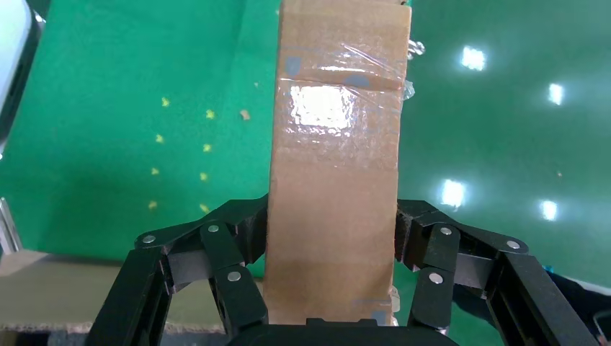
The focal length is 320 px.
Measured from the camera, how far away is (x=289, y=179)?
0.123 m

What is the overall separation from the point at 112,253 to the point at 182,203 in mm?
118

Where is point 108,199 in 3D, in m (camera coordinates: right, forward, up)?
(-0.290, 0.454, -0.033)

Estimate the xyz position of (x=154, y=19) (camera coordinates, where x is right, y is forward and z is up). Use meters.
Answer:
(-0.236, 0.481, 0.243)

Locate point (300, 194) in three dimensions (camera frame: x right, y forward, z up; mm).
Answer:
(-3, 123, -7)

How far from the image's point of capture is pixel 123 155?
46.4 cm

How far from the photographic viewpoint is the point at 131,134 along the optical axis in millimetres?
468

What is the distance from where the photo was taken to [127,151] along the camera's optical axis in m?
0.465

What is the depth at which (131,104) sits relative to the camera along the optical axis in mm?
472

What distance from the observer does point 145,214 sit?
0.464m

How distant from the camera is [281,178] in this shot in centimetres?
12.2

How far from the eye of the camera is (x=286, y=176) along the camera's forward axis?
0.123 m

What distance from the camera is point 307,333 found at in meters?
0.070

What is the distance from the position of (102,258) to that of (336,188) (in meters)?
0.460
